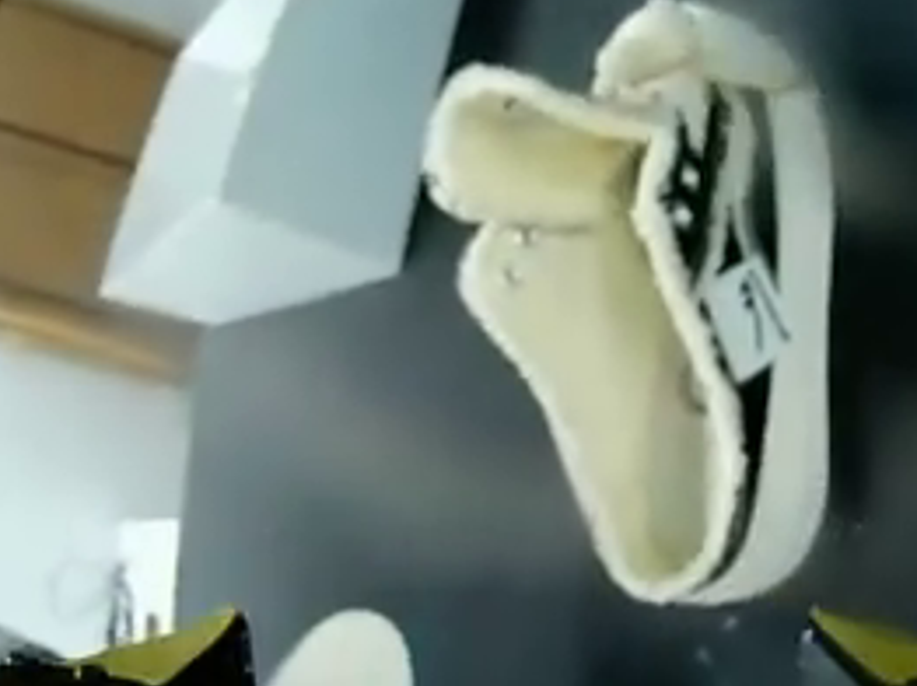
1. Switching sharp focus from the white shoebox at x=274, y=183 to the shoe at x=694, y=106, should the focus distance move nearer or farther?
Nearer.
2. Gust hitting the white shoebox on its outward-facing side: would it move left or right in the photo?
Right.
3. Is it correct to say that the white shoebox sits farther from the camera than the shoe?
Yes.
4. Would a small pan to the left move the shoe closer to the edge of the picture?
Yes.
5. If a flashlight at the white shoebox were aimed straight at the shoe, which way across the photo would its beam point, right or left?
Right.
